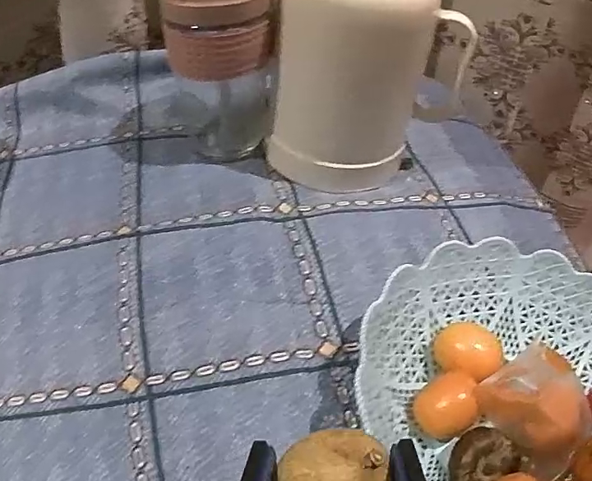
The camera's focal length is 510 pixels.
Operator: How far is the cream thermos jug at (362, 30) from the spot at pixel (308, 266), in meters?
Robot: 0.171 m
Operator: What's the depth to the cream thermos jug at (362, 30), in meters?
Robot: 0.327 m
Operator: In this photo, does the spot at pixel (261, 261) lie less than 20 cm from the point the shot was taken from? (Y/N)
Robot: N
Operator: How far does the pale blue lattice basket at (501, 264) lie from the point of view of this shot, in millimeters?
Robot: 325 mm
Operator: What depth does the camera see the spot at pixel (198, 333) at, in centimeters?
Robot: 31.8 cm
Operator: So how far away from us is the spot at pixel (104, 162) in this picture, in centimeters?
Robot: 43.1 cm
